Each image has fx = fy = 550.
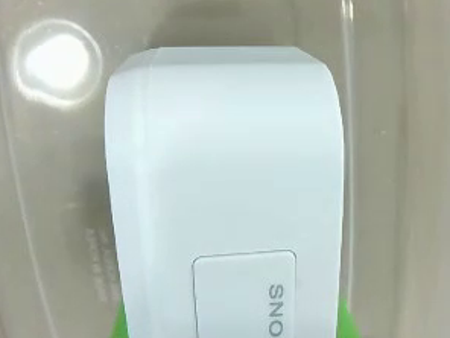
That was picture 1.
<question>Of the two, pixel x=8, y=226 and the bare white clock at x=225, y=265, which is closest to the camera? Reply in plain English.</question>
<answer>The nearer one is the bare white clock at x=225, y=265.</answer>
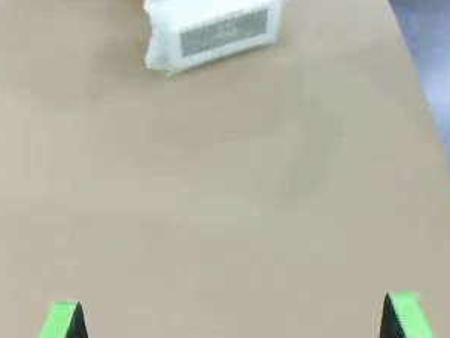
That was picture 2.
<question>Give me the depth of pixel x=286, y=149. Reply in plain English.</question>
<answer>Around 23.3 inches.</answer>
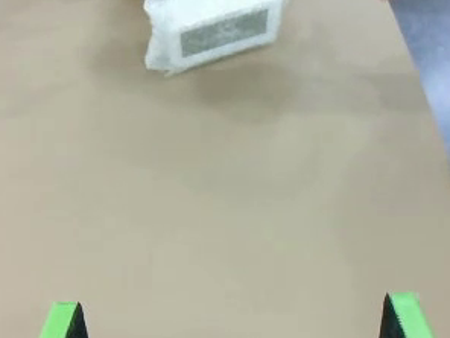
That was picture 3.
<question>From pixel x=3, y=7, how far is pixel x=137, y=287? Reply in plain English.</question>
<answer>Somewhere around 18.4 inches.</answer>
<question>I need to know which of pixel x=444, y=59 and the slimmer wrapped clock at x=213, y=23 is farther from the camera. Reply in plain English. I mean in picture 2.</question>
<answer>Pixel x=444, y=59 is further.</answer>
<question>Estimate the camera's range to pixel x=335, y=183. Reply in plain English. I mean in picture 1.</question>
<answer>About 4.3 inches.</answer>
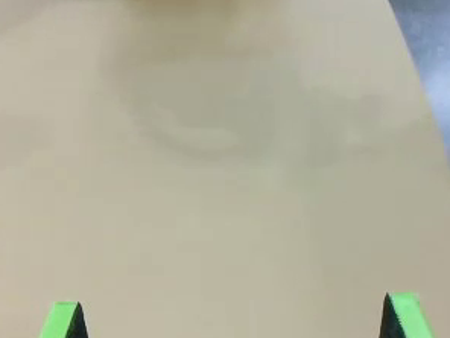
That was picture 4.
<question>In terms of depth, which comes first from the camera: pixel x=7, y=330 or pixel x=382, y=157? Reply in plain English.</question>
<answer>Pixel x=7, y=330.</answer>
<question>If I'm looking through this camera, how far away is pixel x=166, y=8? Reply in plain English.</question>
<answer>About 28.2 inches.</answer>
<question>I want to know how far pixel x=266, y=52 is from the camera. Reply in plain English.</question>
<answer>I'd say 26.4 inches.</answer>
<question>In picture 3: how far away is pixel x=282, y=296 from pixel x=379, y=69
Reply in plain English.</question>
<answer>Somewhere around 12.4 inches.</answer>
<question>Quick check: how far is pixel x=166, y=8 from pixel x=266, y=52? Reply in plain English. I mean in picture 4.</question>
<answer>Around 6.1 inches.</answer>
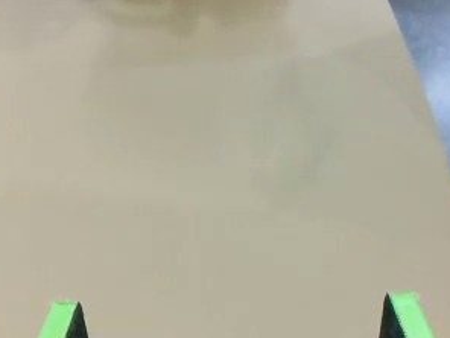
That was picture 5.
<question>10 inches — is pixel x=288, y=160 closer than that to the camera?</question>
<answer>nope</answer>
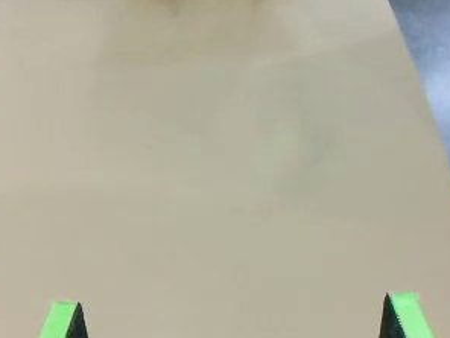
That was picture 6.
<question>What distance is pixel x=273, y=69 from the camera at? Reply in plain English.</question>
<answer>Estimated at 25.8 inches.</answer>
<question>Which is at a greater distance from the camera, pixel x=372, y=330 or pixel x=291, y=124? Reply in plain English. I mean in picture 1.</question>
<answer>It would be pixel x=372, y=330.</answer>
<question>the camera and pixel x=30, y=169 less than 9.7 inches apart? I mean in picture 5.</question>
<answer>nope</answer>
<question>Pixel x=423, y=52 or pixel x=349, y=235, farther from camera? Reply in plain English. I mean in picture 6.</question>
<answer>Pixel x=423, y=52 is the farther one.</answer>
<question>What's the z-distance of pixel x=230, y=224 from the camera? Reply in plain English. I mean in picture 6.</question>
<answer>Roughly 21.5 inches from the viewpoint.</answer>
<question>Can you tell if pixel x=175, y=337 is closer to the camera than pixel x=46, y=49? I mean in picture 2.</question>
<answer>yep</answer>
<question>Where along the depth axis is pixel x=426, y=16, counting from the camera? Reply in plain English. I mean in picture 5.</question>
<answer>I'd estimate 79.6 inches.</answer>
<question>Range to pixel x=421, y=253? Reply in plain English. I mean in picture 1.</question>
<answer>The depth is 8.1 inches.</answer>
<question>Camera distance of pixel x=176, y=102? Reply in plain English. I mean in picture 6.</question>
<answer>The depth is 24.8 inches.</answer>
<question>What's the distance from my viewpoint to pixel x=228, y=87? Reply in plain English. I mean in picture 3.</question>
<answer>Maybe 25.3 inches.</answer>
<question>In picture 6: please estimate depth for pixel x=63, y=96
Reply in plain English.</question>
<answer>I'd estimate 25.1 inches.</answer>
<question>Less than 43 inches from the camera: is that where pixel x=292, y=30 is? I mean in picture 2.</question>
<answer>yep</answer>
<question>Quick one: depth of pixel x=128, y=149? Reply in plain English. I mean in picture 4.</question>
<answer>About 23.4 inches.</answer>
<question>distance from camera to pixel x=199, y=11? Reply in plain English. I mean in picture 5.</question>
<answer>28.1 inches from the camera.</answer>
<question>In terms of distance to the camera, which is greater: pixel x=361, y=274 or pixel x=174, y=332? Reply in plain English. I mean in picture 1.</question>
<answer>Farther: pixel x=361, y=274</answer>
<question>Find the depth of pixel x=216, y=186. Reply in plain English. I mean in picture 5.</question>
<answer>Approximately 22.5 inches.</answer>
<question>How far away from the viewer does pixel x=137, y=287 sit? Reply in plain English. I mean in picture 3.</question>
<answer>Estimated at 20.2 inches.</answer>
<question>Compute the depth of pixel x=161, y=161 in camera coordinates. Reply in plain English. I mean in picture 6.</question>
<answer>Approximately 23.1 inches.</answer>
